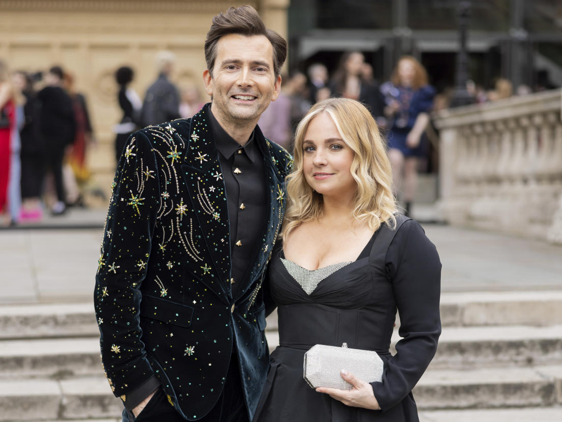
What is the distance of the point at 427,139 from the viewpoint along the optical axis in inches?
639

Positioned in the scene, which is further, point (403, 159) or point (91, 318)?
point (403, 159)

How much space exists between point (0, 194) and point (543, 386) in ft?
25.4

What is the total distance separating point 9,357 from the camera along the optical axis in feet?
16.8

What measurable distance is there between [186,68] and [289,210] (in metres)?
13.0

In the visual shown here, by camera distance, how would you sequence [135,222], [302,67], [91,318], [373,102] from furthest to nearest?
[302,67], [373,102], [91,318], [135,222]

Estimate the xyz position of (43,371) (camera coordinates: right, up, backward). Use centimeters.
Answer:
(-145, -98, -518)

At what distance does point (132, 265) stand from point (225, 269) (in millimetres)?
305

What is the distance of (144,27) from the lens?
1560 centimetres

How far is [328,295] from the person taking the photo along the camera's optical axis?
8.95ft

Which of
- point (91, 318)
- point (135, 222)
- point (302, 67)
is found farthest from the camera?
point (302, 67)

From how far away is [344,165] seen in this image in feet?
9.20

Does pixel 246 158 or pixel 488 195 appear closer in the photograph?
pixel 246 158

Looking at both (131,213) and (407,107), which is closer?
(131,213)

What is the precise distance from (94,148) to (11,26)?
2741 mm

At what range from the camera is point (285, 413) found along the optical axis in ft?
9.09

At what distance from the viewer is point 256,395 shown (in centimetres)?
296

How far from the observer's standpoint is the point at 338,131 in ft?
9.14

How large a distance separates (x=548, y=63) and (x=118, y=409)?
1608 cm

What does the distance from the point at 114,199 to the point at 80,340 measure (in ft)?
9.74

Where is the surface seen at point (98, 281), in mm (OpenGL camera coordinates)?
(-594, -228, -2770)

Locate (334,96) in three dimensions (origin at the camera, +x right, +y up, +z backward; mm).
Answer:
(203, 438, -3263)

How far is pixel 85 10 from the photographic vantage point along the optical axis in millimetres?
15468
